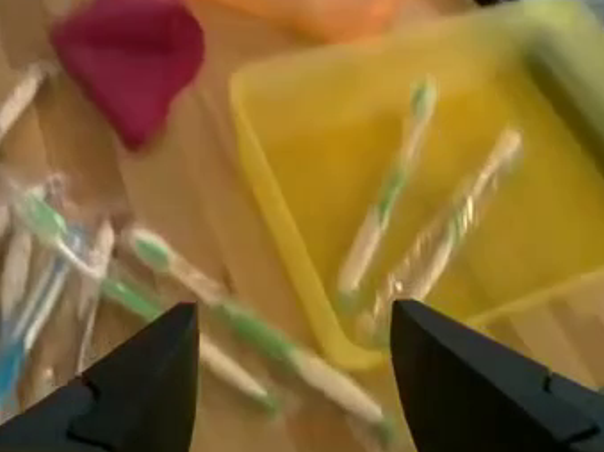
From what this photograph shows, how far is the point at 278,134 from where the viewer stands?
394 mm

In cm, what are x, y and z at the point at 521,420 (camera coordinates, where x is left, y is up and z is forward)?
(-2.4, -2.2, 6.6)

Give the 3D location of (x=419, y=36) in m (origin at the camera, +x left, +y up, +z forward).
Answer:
(-0.075, 0.123, 0.381)

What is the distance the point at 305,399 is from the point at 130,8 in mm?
292

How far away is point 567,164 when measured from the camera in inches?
16.32

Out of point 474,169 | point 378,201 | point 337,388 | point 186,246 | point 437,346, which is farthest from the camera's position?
point 474,169

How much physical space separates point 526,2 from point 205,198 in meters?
0.26

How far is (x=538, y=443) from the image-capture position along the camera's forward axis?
64 mm

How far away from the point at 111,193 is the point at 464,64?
0.26 metres

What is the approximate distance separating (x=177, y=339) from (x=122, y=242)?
0.895 feet

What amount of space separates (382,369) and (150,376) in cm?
27.3

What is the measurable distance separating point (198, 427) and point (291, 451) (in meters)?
0.05

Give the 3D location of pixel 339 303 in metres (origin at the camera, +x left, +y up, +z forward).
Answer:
(-0.021, -0.045, 0.338)

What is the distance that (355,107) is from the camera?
1.340ft

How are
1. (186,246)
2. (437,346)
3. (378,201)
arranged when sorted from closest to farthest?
(437,346) → (186,246) → (378,201)

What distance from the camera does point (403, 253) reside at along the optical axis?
364mm

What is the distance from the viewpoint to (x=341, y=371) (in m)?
0.32

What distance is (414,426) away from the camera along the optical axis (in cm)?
9.6

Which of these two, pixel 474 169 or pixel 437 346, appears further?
pixel 474 169

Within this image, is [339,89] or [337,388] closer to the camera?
[337,388]

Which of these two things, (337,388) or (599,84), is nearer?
(337,388)

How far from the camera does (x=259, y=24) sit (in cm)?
44.7

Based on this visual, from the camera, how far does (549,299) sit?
36.5 cm
